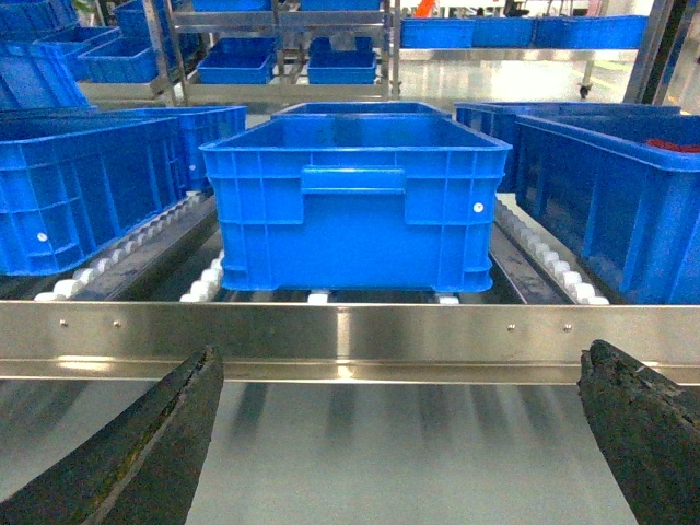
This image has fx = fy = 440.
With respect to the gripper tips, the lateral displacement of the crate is 1.6 centimetres left.
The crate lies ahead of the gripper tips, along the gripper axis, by 36.2 centimetres.
